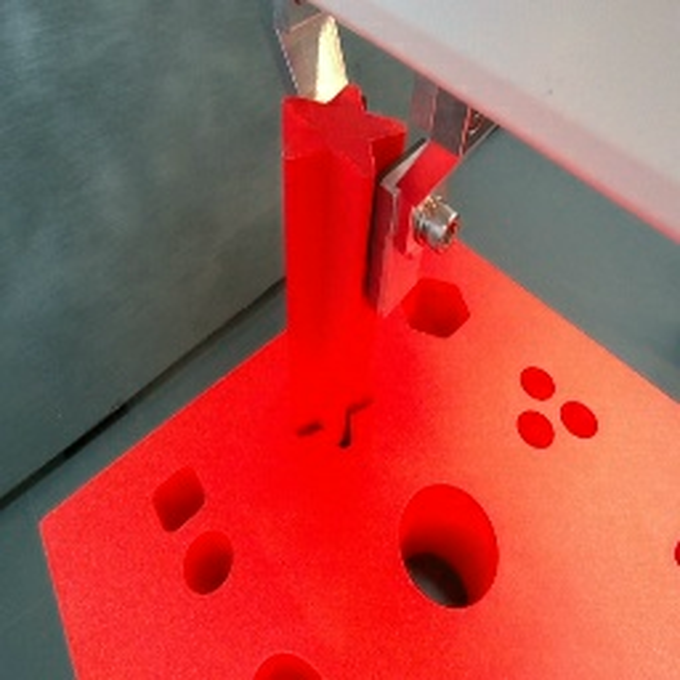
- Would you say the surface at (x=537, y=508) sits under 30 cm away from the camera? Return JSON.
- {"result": true}
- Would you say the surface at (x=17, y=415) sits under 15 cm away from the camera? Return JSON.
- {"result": false}
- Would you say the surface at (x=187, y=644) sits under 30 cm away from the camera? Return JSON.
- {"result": true}
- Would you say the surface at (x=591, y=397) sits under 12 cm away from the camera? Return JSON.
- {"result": false}
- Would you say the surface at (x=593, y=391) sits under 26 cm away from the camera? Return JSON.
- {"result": true}
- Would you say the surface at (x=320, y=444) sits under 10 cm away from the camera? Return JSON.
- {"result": false}
